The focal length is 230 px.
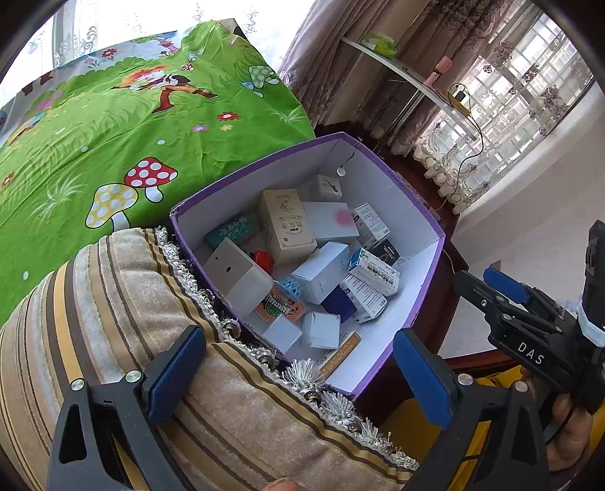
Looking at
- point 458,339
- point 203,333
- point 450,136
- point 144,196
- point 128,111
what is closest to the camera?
point 203,333

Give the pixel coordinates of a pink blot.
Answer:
(343, 218)

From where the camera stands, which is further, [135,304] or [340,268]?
[340,268]

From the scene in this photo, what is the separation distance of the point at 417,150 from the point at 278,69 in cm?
113.5

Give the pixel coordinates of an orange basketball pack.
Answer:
(280,308)

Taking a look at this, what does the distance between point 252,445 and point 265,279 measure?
7.84 inches

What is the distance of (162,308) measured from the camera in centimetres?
11.2

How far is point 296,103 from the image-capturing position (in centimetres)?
33.2

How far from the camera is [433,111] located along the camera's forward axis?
1.080 meters

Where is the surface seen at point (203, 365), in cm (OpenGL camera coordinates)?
(-4.5, -4.9, -9.7)

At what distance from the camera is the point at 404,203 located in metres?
0.349

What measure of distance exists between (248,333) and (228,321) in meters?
0.021

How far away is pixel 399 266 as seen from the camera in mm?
406

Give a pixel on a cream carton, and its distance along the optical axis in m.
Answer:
(287,221), 0.303 m

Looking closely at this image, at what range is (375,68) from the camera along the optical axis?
987mm

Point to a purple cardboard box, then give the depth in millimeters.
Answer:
(382,189), 363 millimeters

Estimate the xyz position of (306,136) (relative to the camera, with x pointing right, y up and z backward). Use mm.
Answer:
(12, 185, -313)

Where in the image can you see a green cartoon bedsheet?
[114, 132]

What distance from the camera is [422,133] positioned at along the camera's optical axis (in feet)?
4.217

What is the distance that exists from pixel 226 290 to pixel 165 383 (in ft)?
0.671

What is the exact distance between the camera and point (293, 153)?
0.944 feet

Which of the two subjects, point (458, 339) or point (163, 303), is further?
point (458, 339)

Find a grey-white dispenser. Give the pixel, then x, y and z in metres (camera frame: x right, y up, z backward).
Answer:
[236,278], at (-0.071, -0.019, -0.262)
